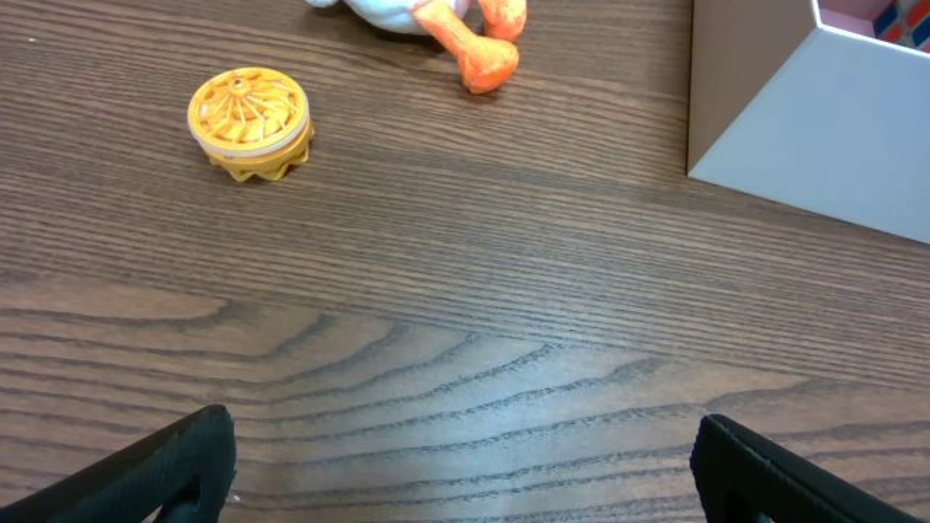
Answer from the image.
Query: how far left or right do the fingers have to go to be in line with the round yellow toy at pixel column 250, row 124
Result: 9.3 centimetres left
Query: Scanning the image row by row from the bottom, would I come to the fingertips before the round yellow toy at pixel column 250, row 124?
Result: yes
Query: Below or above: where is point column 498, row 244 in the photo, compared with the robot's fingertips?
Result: above
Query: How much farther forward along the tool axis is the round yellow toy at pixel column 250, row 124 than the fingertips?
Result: 13.6 centimetres
